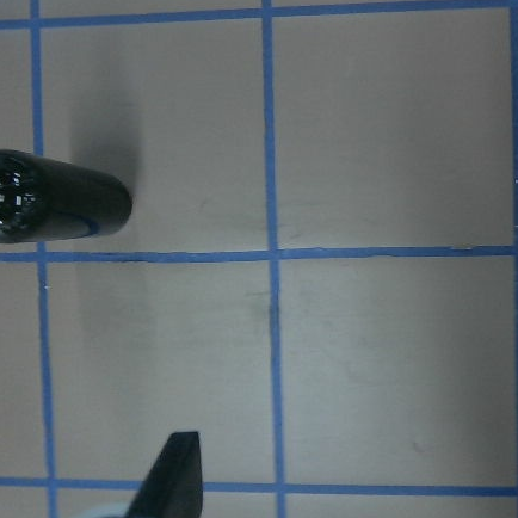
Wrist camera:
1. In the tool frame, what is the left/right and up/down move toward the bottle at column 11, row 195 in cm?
left 23.8, then up 6.8
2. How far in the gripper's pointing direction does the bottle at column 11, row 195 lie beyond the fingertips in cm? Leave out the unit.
24.7
